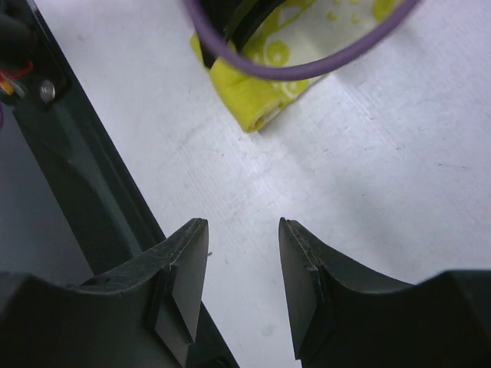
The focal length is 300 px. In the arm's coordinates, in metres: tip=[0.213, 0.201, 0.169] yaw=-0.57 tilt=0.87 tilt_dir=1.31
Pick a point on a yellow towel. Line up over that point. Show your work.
Yellow towel: at (254, 103)
Where the gripper would land: (297, 192)
Gap right in the picture: about -0.034 m
Gap up in the picture: about 0.085 m
Picture right, in the arm's axes = (cos(yaw), sin(yaw)) = (cos(-0.57), sin(-0.57)) = (0.842, -0.540)
Picture up, in the arm's axes = (-sin(yaw), cos(yaw)) = (0.540, 0.842)
Move = gap right * picture right + gap up * picture up = -0.034 * (0.842, -0.540) + 0.085 * (0.540, 0.842) = (0.017, 0.090) m
Target = tip + move = (0.213, 0.201) + (0.017, 0.090) = (0.230, 0.291) m
Length of the move = sqrt(0.017^2 + 0.090^2) = 0.092 m
Lined up to begin with (within 0.02 m)? 0.092 >= 0.02, so no
